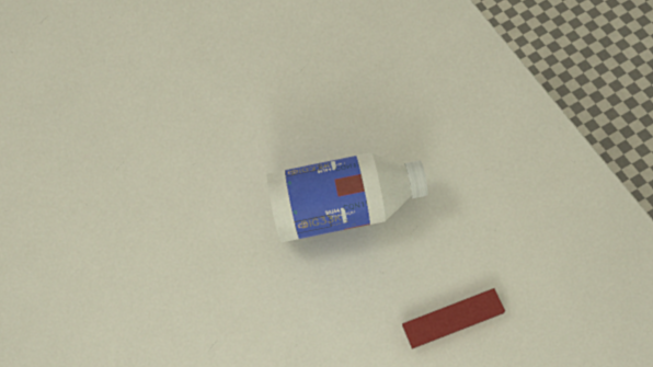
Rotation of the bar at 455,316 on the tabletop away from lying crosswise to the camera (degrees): 20
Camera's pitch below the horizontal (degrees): 65
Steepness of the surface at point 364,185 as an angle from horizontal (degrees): 18
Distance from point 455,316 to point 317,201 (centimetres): 14
